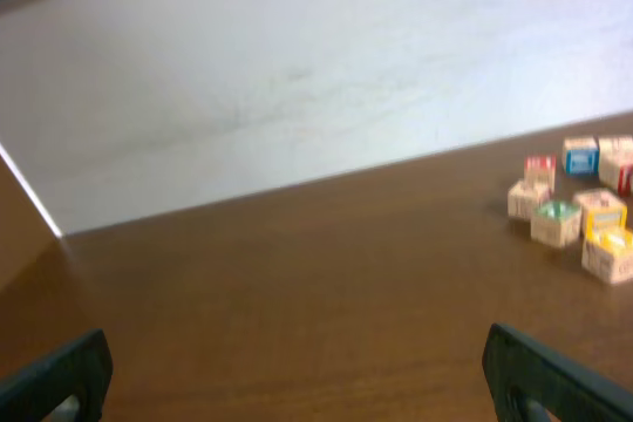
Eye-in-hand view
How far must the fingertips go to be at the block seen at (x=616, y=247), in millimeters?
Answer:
Approximately 317 mm.
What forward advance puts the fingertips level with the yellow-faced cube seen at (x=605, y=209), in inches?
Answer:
Approximately 9.2 in.
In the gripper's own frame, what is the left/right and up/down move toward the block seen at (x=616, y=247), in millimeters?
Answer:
Right by 246 mm, then down by 82 mm.
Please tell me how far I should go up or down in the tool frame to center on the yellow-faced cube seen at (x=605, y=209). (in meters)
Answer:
Down by 0.074 m.
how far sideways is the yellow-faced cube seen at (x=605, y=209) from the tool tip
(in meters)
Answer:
Right by 0.272 m.
